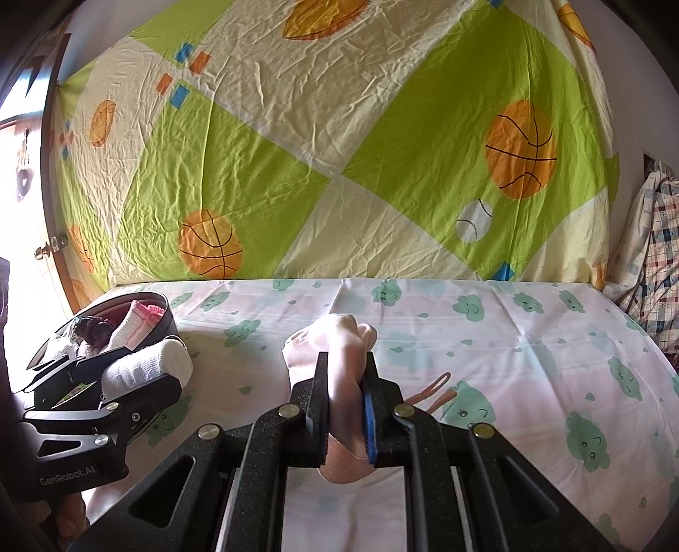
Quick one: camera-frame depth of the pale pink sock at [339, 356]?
Approx. 9.8 cm.

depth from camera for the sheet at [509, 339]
Approx. 25.0 cm.

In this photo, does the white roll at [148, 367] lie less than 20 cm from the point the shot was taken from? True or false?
True.

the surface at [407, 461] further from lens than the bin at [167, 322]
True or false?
False.

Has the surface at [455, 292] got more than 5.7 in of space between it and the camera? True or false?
True.

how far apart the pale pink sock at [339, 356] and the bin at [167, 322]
Approx. 23.8 cm.

